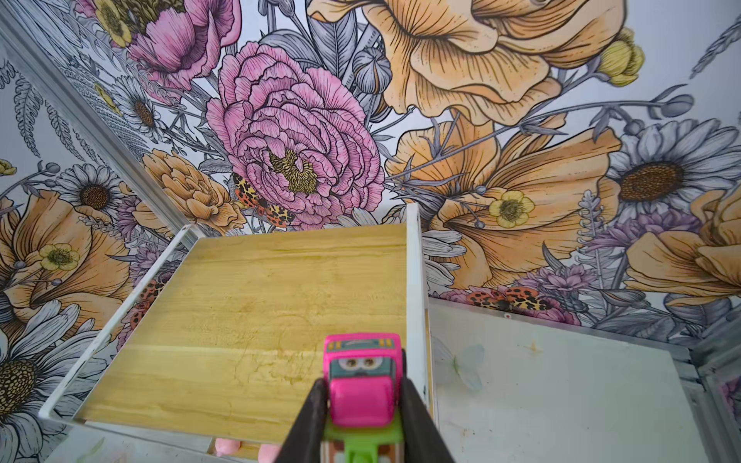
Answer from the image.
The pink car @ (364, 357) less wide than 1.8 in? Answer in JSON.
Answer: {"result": true}
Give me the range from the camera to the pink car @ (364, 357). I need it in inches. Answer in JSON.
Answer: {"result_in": 3.5}
